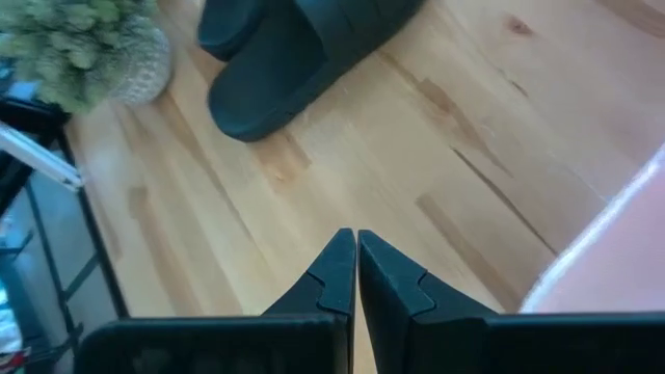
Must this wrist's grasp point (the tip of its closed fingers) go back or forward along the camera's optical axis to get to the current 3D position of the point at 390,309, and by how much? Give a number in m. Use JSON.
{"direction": "back", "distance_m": 0.040}

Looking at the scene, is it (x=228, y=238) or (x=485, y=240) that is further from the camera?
(x=228, y=238)

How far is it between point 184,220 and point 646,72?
378mm

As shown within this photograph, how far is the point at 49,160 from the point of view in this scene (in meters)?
0.435

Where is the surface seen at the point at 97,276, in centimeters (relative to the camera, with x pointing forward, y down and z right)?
(40.4, 10.9, -28.3)

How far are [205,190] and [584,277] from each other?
308mm

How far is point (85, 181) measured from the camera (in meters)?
0.445

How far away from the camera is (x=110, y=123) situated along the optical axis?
43.4cm

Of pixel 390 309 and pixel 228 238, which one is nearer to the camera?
pixel 390 309

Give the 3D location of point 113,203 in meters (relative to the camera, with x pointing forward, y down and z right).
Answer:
(0.409, 0.020, -0.265)

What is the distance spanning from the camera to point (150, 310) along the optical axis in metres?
0.354

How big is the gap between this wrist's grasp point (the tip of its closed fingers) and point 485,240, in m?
0.139

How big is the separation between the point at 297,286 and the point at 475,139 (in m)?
0.195

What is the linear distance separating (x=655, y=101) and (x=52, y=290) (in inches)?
101.91

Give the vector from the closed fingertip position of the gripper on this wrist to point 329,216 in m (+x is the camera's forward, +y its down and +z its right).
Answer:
(0.161, 0.005, -0.012)

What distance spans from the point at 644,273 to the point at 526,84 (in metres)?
0.123

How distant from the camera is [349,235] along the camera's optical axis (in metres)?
0.100

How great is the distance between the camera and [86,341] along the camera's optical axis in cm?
3.4

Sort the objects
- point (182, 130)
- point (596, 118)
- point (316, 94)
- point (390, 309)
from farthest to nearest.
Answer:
point (182, 130) > point (316, 94) > point (596, 118) > point (390, 309)

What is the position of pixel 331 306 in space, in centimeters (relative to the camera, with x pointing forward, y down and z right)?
(6.0, 2.2, 0.0)

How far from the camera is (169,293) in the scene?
0.344 m

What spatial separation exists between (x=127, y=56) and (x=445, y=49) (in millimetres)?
286

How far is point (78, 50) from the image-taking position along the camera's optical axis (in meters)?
0.285

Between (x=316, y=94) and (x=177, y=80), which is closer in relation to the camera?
(x=316, y=94)

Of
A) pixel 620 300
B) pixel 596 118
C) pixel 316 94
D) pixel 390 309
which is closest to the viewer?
pixel 390 309

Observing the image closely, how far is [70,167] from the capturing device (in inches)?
17.69

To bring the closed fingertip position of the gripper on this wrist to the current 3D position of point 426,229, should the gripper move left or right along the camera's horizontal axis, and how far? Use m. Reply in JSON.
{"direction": "right", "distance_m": 0.055}
